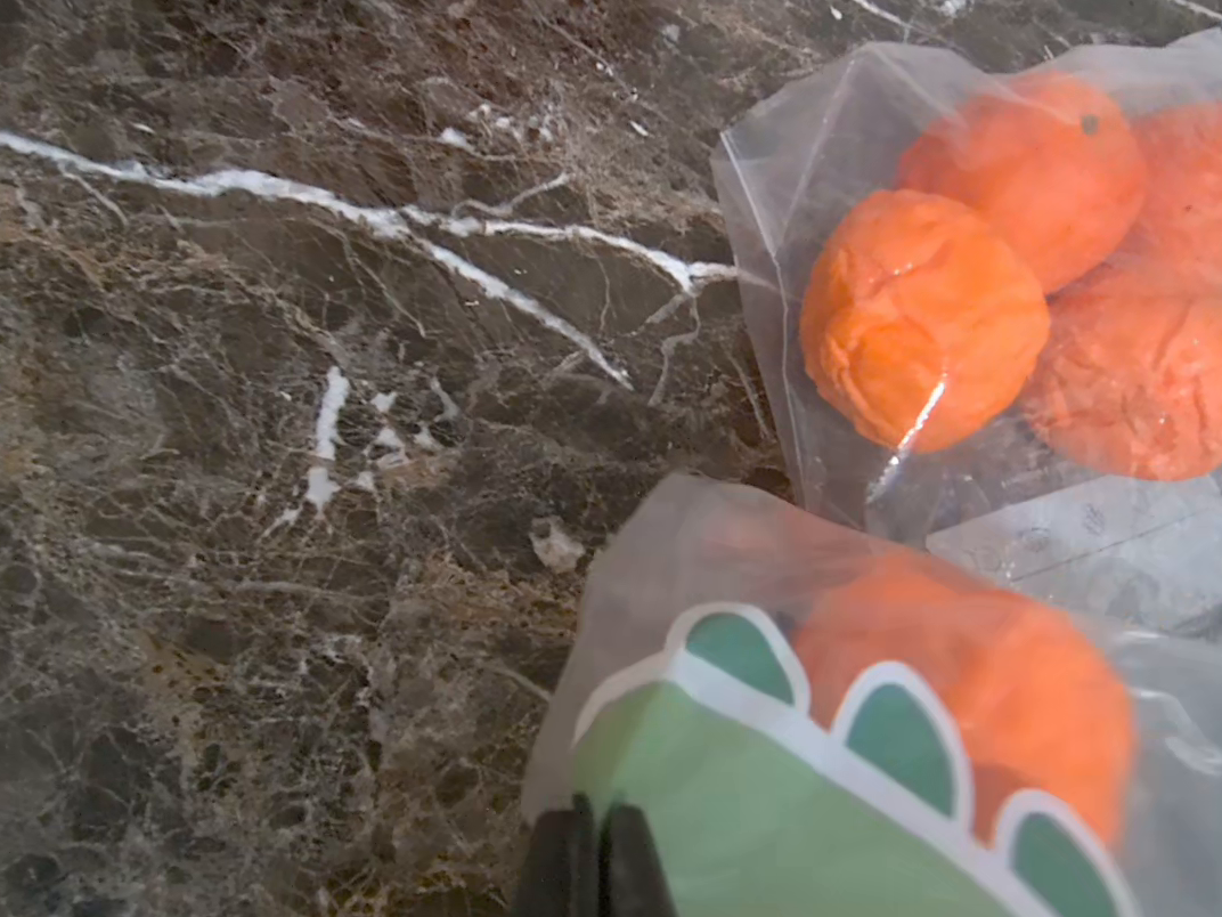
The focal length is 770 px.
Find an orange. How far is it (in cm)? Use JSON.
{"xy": [925, 317], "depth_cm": 21.1}
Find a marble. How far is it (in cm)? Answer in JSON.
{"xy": [119, 337], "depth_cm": 21.2}
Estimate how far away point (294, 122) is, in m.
0.248
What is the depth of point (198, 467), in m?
0.206
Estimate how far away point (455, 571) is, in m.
0.213
